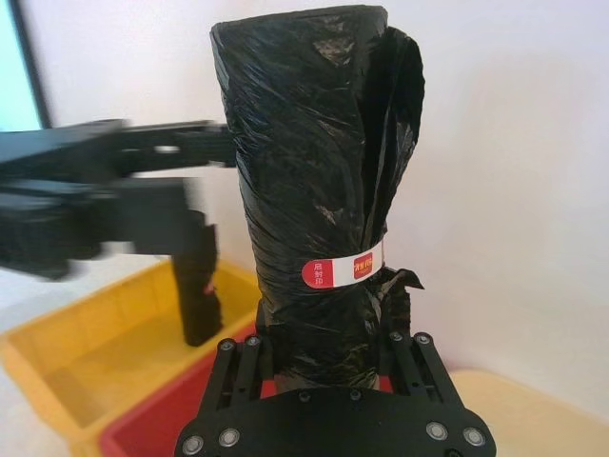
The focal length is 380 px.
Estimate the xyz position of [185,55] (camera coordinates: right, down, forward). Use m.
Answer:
(-0.147, -0.211, 0.457)

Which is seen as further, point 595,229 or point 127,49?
point 127,49

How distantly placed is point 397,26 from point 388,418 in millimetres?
292

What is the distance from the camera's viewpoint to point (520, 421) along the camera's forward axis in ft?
1.06

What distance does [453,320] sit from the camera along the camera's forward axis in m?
0.35

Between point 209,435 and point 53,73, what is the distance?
813 millimetres

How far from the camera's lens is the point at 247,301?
473 millimetres

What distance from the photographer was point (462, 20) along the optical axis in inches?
10.53

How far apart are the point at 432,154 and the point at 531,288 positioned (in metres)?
0.13

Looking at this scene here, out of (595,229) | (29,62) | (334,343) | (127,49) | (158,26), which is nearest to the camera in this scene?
(334,343)

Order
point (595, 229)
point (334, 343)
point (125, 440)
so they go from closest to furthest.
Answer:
1. point (334, 343)
2. point (595, 229)
3. point (125, 440)

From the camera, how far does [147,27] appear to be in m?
0.48

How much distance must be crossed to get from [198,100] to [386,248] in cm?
29.6

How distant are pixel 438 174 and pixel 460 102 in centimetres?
5.9

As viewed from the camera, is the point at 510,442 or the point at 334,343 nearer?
the point at 334,343

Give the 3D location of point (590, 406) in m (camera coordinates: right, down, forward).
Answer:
(0.228, 0.143, 0.297)

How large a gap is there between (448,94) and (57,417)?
1.295 feet

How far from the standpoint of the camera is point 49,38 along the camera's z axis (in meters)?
0.66

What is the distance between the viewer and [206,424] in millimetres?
104

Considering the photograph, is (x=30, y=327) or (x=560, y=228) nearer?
(x=560, y=228)

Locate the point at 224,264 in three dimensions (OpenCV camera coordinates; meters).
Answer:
(-0.107, 0.048, 0.499)

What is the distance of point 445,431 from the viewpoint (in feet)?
0.32

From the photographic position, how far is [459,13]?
268mm
